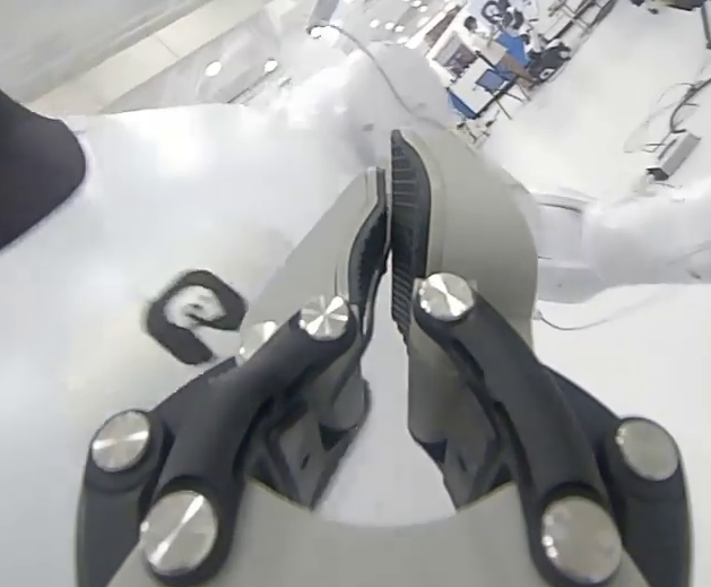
Input: Determine whether the spot at pixel (331, 400) is positioned farther from the camera than the spot at pixel (92, 261).
1: No 2: Yes
Output: 1
Input: Determine whether the spot at pixel (430, 391) is positioned farther from the camera than the spot at pixel (92, 388).
1: Yes 2: No
Output: 2
Input: Determine whether the spot at pixel (510, 367) is positioned farther from the camera than the spot at pixel (142, 305).
1: Yes 2: No
Output: 2
